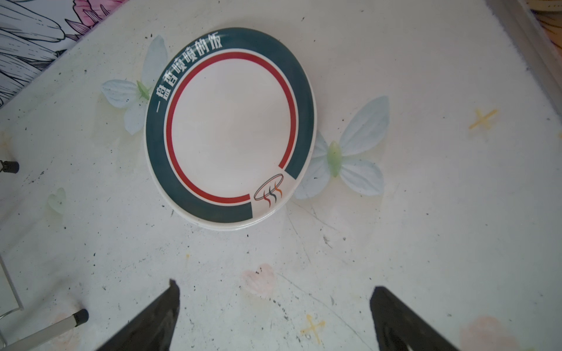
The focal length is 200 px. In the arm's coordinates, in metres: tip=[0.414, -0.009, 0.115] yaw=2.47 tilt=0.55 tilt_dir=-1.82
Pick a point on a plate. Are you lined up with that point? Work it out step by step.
Plate: pixel (231, 112)
Going straight down, the gripper lands at: (298, 243)
Offset right in the picture ~ -0.069 m
Offset up in the picture ~ 0.127 m
Picture right, in the arm's axes = (cos(yaw), sin(yaw)) = (cos(2.47), sin(2.47)) = (-0.783, 0.622)
Picture up, in the arm's axes = (-sin(yaw), cos(yaw)) = (-0.622, -0.783)
Move = offset right * picture right + offset up * picture up = -0.069 * (-0.783, 0.622) + 0.127 * (-0.622, -0.783) = (-0.025, -0.142) m
Target = tip + move = (0.414, -0.009) + (-0.025, -0.142) = (0.389, -0.151) m
Length of the move = sqrt((-0.025)**2 + (-0.142)**2) = 0.144 m
Lined up (within 0.02 m)? 0.144 >= 0.02, so no
